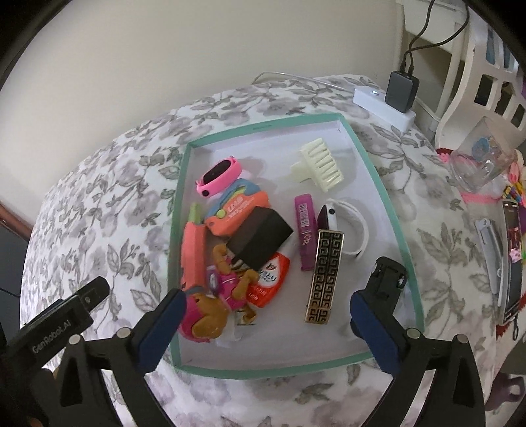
> Someone named the side of the black adapter that the black charger block located at 263,232 is on and got it right. Which side did they name, left or right?
left
> If you widened the canvas to add room next to the black charger block located at 263,232 on the side away from the black adapter, which edge would you extend, left or right?
left
